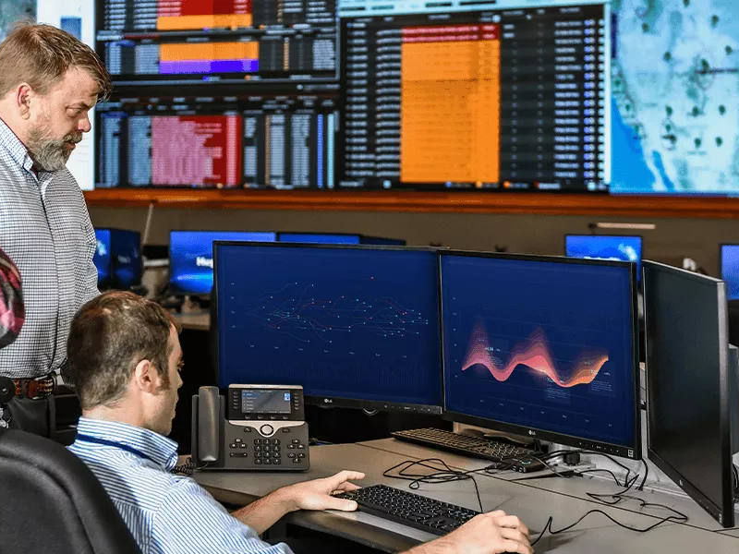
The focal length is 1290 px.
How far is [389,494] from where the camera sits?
7.08 feet

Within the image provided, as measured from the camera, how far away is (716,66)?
521 cm

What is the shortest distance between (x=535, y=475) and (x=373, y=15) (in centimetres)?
376

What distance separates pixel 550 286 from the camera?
2.21 m

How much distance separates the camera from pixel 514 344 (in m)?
2.29

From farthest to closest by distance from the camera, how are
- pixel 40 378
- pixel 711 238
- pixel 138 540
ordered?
pixel 711 238 > pixel 40 378 > pixel 138 540

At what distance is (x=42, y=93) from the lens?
248 cm

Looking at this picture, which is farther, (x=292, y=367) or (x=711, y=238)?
(x=711, y=238)

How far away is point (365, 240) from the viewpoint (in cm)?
494

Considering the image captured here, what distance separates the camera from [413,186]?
5.85 meters

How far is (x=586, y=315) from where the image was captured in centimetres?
217

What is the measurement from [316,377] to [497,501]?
1.69 ft

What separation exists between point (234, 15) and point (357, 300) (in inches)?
152

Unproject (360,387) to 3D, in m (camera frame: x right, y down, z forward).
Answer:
(-0.02, 0.21, 2.52)

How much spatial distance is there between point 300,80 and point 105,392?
173 inches

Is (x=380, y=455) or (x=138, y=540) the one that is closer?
(x=138, y=540)

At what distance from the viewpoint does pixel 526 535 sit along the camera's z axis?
6.08 ft

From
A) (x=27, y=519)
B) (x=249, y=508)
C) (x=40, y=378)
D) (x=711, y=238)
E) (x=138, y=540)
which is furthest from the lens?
(x=711, y=238)

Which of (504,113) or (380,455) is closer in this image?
(380,455)

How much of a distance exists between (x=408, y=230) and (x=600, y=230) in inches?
35.5

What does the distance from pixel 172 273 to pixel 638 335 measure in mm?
3689

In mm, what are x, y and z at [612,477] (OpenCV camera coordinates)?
(442, 366, 2381)

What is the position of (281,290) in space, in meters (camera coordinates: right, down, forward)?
(-0.17, 0.03, 2.54)
